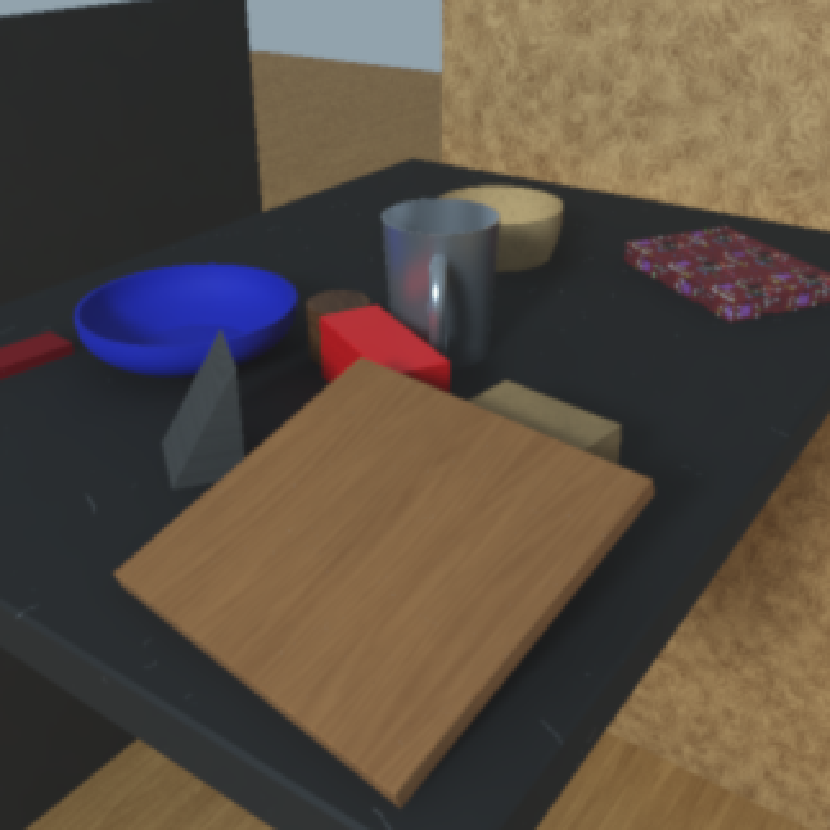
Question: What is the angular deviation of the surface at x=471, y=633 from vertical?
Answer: 71 deg

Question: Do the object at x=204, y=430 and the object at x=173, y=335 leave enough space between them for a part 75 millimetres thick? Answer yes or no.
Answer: No

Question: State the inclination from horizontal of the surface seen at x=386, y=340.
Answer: 0 deg

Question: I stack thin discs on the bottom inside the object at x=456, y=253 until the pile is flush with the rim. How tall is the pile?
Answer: 88 millimetres

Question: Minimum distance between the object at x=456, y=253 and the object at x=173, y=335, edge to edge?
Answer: 59 millimetres

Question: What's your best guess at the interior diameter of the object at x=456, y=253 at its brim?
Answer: 71 millimetres

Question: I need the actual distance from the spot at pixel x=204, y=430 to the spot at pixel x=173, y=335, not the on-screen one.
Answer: 185 millimetres

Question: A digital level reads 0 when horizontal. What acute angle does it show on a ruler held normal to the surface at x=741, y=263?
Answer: 90 deg

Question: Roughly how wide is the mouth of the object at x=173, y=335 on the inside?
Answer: 133 millimetres

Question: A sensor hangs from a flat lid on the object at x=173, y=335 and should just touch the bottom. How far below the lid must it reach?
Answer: 33 millimetres

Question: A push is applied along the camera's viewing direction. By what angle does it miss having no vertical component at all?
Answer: 29 deg

